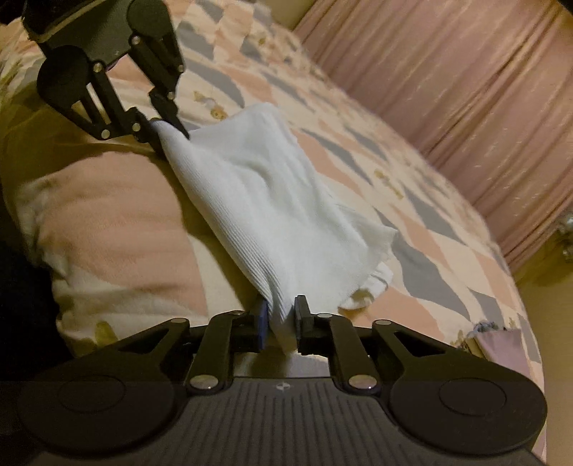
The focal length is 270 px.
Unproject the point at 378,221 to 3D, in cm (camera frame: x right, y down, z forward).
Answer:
(11.6, -2.7, 31.6)

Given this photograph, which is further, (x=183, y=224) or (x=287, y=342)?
(x=183, y=224)

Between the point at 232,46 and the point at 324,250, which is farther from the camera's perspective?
the point at 232,46

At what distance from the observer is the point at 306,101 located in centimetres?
63.1

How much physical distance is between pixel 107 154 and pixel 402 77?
2025mm

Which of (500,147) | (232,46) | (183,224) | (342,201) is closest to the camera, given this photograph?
(183,224)

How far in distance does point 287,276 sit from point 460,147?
1969 mm

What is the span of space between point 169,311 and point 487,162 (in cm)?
208.3

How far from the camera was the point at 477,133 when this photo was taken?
4.548 feet

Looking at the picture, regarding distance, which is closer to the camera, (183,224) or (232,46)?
(183,224)

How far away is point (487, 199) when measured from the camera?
1.520 m

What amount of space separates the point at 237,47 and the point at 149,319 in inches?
34.68

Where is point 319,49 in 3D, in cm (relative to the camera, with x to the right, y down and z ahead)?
(27.4, -154.6, 168.9)

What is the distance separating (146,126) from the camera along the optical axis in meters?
0.183

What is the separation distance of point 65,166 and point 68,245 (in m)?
0.074

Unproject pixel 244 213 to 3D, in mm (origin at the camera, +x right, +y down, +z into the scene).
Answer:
(-26, -19, 168)

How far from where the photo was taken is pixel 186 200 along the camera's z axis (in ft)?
0.610

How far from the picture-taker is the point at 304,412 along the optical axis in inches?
1.83

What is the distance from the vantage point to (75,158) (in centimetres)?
14.9

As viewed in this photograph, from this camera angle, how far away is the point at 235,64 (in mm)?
555

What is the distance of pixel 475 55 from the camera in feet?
3.741

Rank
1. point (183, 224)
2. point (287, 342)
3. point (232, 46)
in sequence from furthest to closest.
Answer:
point (232, 46) > point (183, 224) > point (287, 342)

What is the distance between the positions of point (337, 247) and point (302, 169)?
0.085 m
